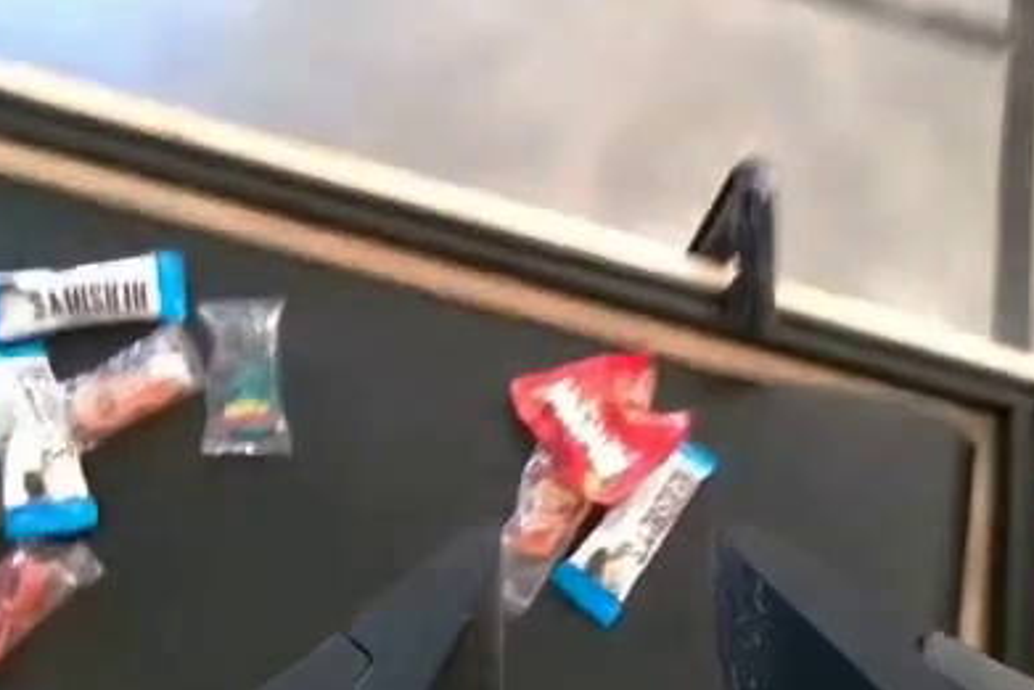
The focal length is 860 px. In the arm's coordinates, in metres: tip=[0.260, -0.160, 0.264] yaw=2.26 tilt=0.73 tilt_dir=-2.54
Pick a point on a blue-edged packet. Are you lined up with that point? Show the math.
Blue-edged packet: pixel (601, 572)
Going straight down, the gripper lands at: (515, 685)
Error right in the image ≈ 0.038 m
Error up in the image ≈ 0.048 m
Image right, in the arm's axes = (cos(yaw), sin(yaw)) = (cos(2.26), sin(2.26)) = (-0.636, 0.772)
Image up, in the arm's axes = (-sin(yaw), cos(yaw)) = (-0.772, -0.636)
Move = error right × image right + error up × image up = 0.038 × (-0.636, 0.772) + 0.048 × (-0.772, -0.636) = (-0.061, -0.001) m
Target = tip + move = (0.260, -0.160) + (-0.061, -0.001) = (0.199, -0.161) m
Distance to move = √((-0.061)² + (-0.001)²) = 0.061 m
Lined up (within 0.02 m)? 0.061 ≥ 0.02, so no
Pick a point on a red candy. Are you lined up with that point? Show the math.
Red candy: pixel (583, 400)
Going straight down, the gripper lands at: (515, 685)
Error right in the image ≈ 0.031 m
Error up in the image ≈ 0.129 m
Image right, in the arm's axes = (cos(yaw), sin(yaw)) = (cos(2.26), sin(2.26)) = (-0.636, 0.772)
Image up, in the arm's axes = (-sin(yaw), cos(yaw)) = (-0.772, -0.636)
Move = error right × image right + error up × image up = 0.031 × (-0.636, 0.772) + 0.129 × (-0.772, -0.636) = (-0.119, -0.058) m
Target = tip + move = (0.260, -0.160) + (-0.119, -0.058) = (0.141, -0.218) m
Distance to move = √((-0.119)² + (-0.058)²) = 0.132 m
Lined up (within 0.02 m)? 0.132 ≥ 0.02, so no
